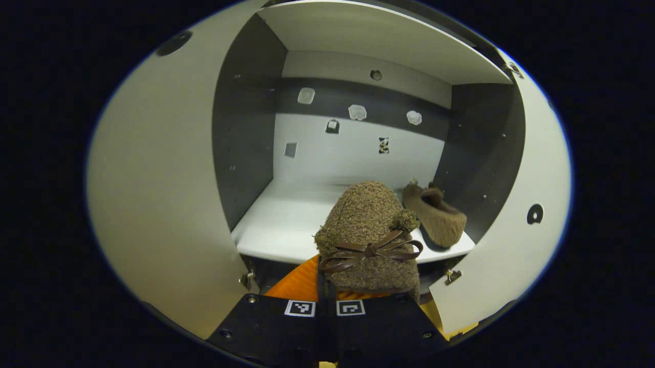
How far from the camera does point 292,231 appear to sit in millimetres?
246

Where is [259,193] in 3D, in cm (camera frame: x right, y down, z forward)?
(-15.2, 2.1, 34.6)

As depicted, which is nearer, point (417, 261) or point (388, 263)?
point (388, 263)

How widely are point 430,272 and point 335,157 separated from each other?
0.448 m

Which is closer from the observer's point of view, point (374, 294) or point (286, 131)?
point (374, 294)

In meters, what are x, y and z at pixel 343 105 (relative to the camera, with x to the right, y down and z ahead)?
(0.040, -0.228, 0.360)

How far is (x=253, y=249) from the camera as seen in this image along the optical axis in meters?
0.196

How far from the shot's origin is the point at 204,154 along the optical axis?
12.0cm

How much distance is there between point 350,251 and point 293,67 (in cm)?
45.9

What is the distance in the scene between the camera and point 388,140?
0.398m

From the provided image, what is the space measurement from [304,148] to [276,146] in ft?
0.257

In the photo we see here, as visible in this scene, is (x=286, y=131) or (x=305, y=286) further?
(x=286, y=131)

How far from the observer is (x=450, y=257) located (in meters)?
0.198

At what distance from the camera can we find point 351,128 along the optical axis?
0.388 metres

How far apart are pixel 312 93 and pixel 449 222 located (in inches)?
16.58

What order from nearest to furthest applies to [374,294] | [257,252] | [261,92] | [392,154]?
[374,294] → [257,252] → [261,92] → [392,154]

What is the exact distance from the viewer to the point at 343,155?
0.419 metres

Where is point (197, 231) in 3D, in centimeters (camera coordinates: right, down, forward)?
(-12.4, 5.0, 11.5)

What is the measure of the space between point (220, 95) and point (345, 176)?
369 millimetres

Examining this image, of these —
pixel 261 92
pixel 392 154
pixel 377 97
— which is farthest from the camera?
pixel 392 154

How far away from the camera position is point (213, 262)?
0.135m

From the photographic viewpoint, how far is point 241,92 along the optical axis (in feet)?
0.574

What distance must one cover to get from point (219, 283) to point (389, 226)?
21.4cm
